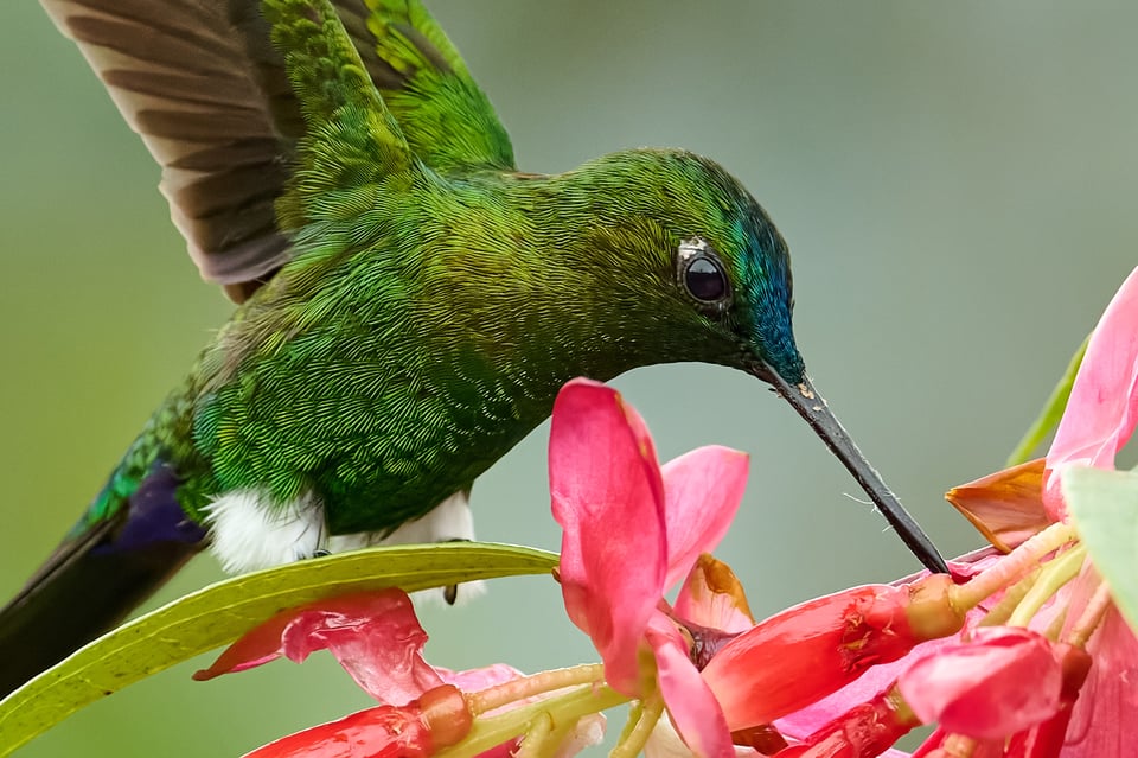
The green stem at <532, 686> lies at roughly 15.5 centimetres from the camera.
The distance separating the pink flower at <826, 648> and the pink petal at <608, 522> is roughly 1.7 centimetres.
The camera sees the point at <566, 496> at a depth of 14.8 centimetres.
